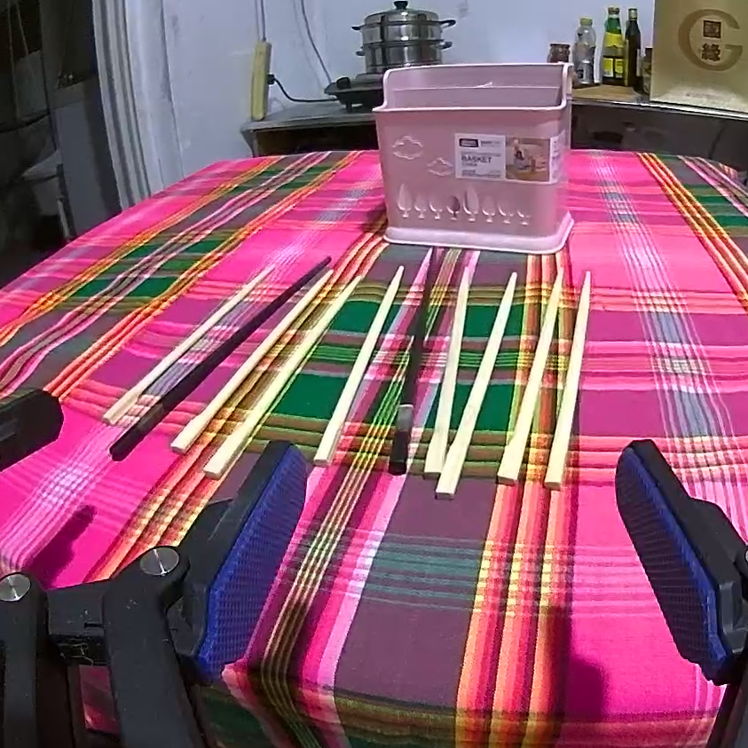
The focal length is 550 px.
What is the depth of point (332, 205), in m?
0.55
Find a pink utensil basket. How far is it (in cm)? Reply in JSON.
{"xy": [472, 141], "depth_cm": 38.3}
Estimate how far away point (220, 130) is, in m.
1.35
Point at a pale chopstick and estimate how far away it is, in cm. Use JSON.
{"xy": [379, 321], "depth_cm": 32.1}
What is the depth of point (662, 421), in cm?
22.9
